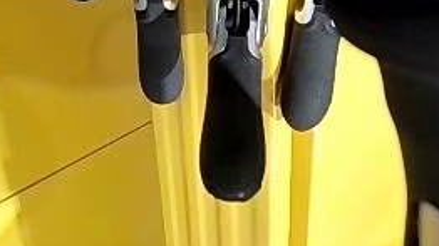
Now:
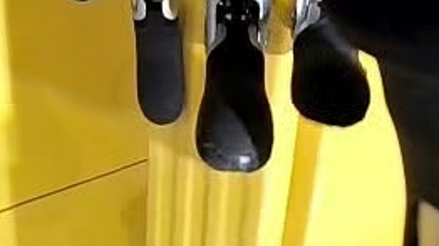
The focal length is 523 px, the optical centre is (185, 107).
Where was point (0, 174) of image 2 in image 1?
out of view
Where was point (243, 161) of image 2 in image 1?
moved
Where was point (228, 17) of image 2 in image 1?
moved
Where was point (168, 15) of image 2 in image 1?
moved
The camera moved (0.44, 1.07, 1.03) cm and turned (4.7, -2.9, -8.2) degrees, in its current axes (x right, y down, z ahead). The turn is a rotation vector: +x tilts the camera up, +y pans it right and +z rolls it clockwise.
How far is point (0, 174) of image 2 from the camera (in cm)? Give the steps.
Same point in image 1: out of view, so can't triangulate
Depth ≈ 46.0 cm
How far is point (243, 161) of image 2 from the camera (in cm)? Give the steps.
Same point in image 1: it moved, so can't triangulate
Depth ≈ 11.8 cm
